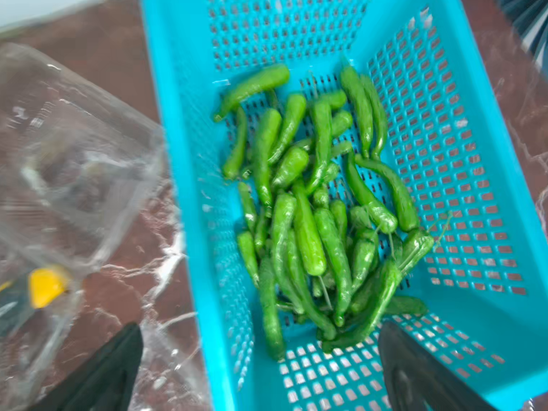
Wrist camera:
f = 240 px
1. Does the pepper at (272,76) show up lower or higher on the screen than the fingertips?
Higher.
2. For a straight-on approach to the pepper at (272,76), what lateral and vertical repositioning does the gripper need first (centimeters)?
1.6 right, 7.6 up
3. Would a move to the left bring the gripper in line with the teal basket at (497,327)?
No.
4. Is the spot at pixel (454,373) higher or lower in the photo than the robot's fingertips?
Lower.
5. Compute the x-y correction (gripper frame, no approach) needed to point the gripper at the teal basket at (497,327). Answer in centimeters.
20.0 right, 9.6 down
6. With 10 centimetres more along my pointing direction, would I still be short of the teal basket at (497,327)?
No.
